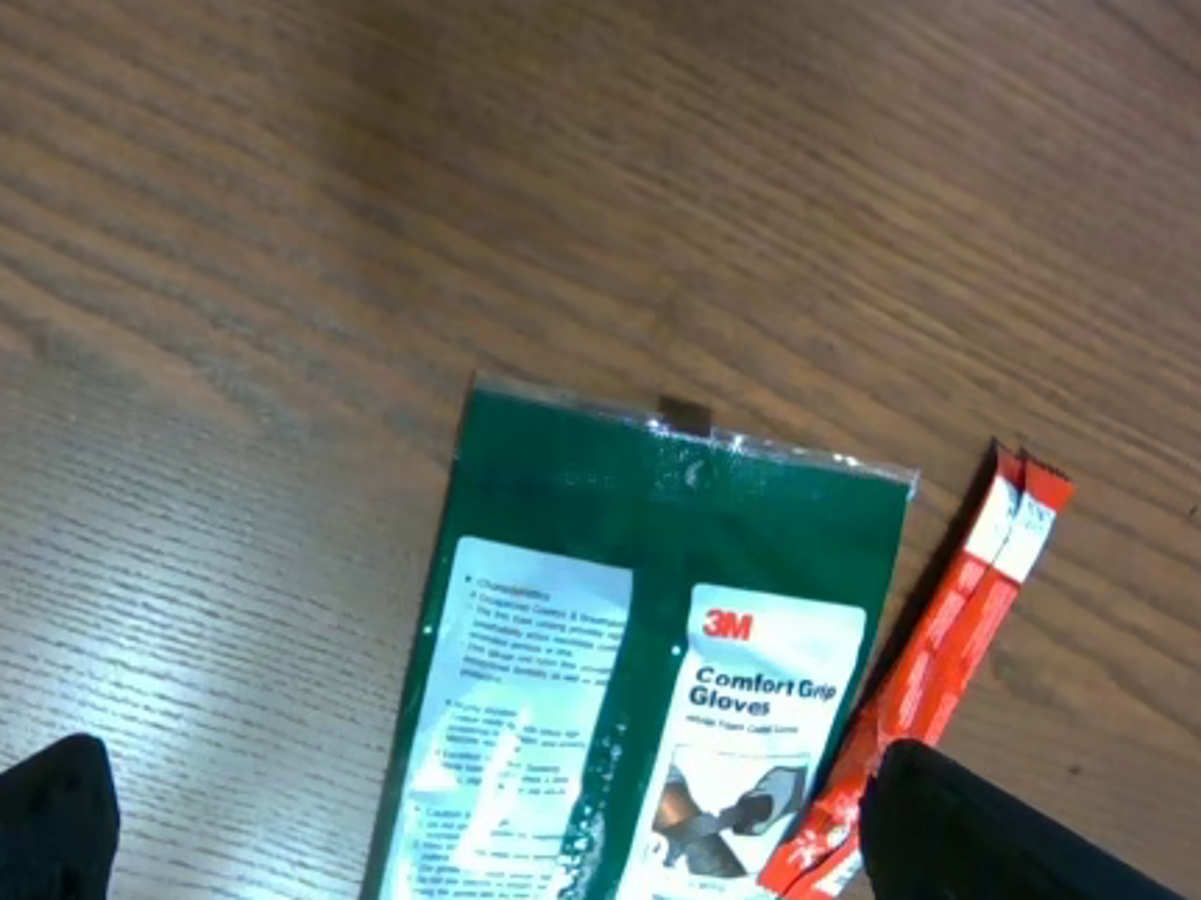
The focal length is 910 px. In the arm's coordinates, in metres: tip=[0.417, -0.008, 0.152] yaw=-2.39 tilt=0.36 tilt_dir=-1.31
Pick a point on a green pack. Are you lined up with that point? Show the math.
Green pack: at (664, 555)
Spot straight below the gripper: (380, 508)
Error right in the image: about 0.080 m
Error up in the image: about -0.013 m
Image right, in the arm's axes = (cos(yaw), sin(yaw)) = (cos(-2.39), sin(-2.39)) = (-0.731, -0.683)
Image up, in the arm's axes = (-sin(yaw), cos(yaw)) = (0.683, -0.731)
Move = error right * image right + error up * image up = 0.080 * (-0.731, -0.683) + (-0.013) * (0.683, -0.731) = (-0.067, -0.045) m
Goal = tip + move = (0.417, -0.008) + (-0.067, -0.045) = (0.350, -0.053) m
Distance to move = sqrt((-0.067)^2 + (-0.045)^2) = 0.081 m
Lined up (within 0.02 m)? 0.081 >= 0.02, so no
